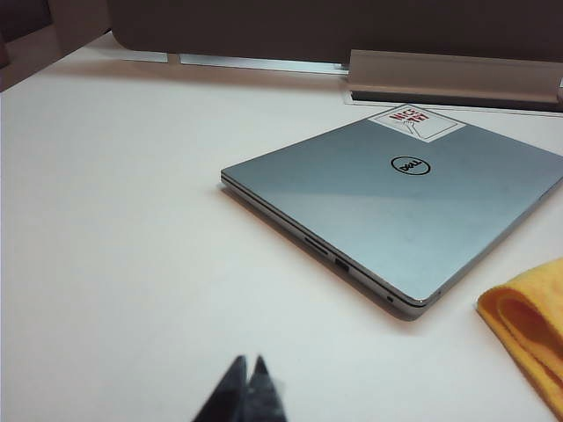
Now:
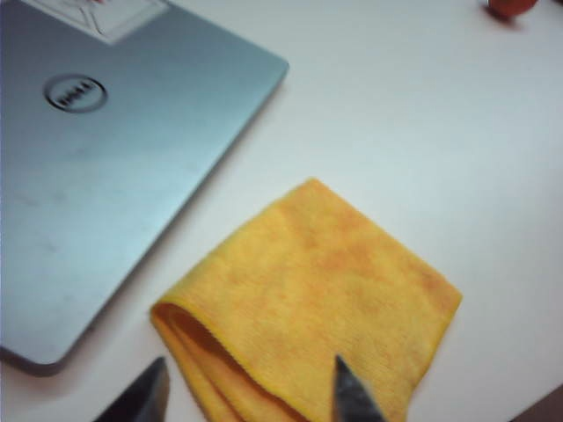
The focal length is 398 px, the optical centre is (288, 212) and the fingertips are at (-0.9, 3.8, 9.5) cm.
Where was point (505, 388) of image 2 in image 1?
out of view
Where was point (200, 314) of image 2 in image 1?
[533, 298]
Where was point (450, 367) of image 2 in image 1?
out of view
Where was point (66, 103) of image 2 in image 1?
[405, 169]
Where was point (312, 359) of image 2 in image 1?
out of view
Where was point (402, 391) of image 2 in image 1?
out of view
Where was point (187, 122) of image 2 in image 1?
[494, 188]
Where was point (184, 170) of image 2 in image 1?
[497, 214]
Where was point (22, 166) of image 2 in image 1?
[381, 196]
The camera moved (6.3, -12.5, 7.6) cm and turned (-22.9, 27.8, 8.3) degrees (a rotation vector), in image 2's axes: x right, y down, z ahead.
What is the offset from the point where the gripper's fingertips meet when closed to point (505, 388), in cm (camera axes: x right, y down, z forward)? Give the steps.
Same point in image 1: out of view, so can't triangulate
Depth ~ 27.8 cm
Right of the camera ~ 15.0 cm
Down from the camera ~ 12.2 cm
From the fingertips = (right, down, depth) - fingertips = (15.0, 12.2, 27.8) - (-0.9, 3.8, 9.5) = (15.9, 8.4, 18.3) cm
Between the fingers? no
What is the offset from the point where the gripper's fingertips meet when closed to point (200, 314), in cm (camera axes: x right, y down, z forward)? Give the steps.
Same point in image 1: (533, 298)
Lens distortion: small
Corrected for the turn = (533, 298) rotated by (22.9, -27.8, -8.3) degrees = (311, 115)
Shift in y = 115 - 314 = -199 px
Pixels from centre = 115 - 212 = -97 px
Depth = (focal length * move down - pixels from centre * move ahead) / shift = (398 * (-12.5) - (-97) * 7.6) / (-199) = (-4975 - (-737.2)) / (-199) = -4237.8 / (-199) = 21.3 cm
Right of the camera = (x - centre x) * depth / focal length = (200 - 288) * 21.3 / 398 = -4.7 cm
Down from the camera = (y - centre y) * depth / focal length = (314 - 212) * 21.3 / 398 = 5.5 cm
From the fingertips = (right, down, depth) - fingertips = (-4.7, 5.5, 21.3) - (-0.9, 3.8, 9.5) = (-3.8, 1.7, 11.8) cm
Between the fingers? no
